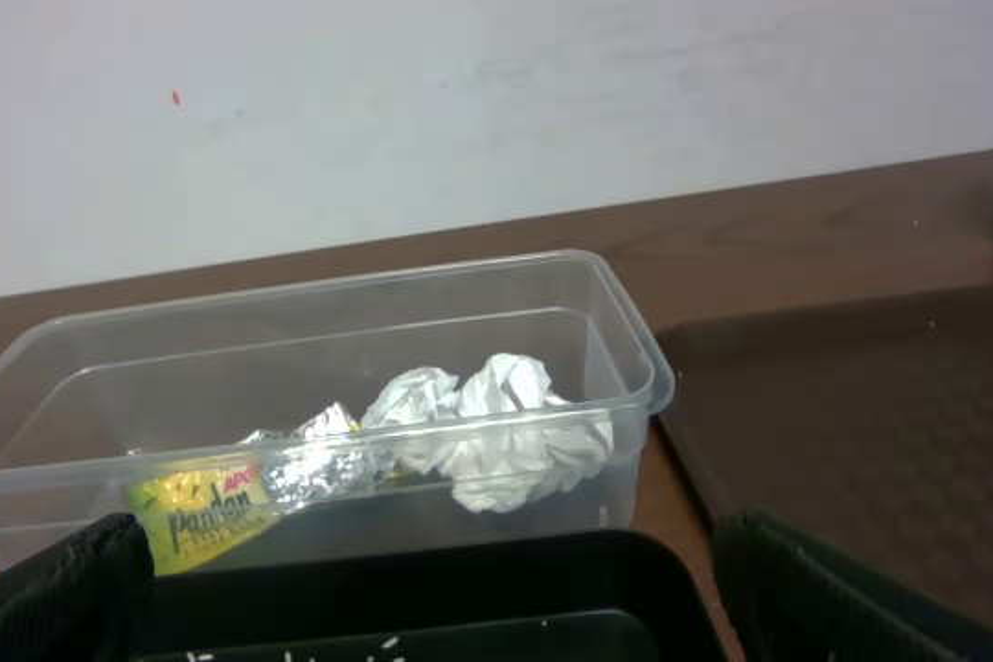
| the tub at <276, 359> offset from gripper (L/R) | 9 centimetres to the left |
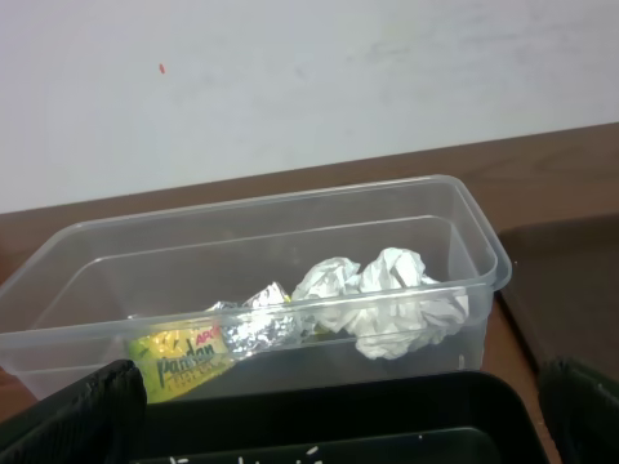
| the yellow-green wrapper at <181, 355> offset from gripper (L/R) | 9 centimetres to the left |
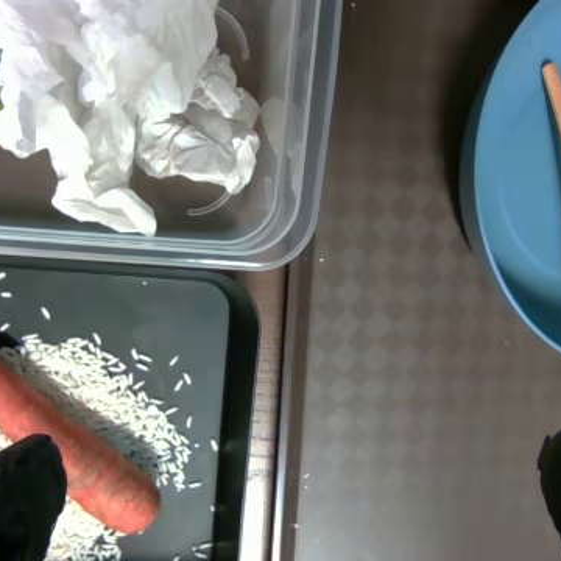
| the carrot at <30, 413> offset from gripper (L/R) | 12 centimetres to the left |
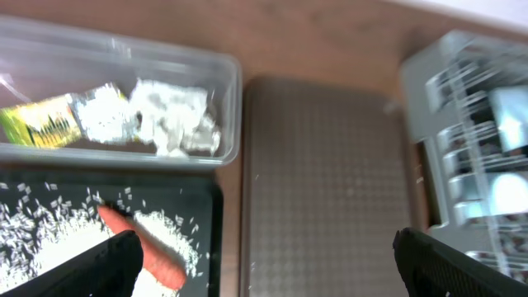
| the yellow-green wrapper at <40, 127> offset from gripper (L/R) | 26 centimetres to the left |
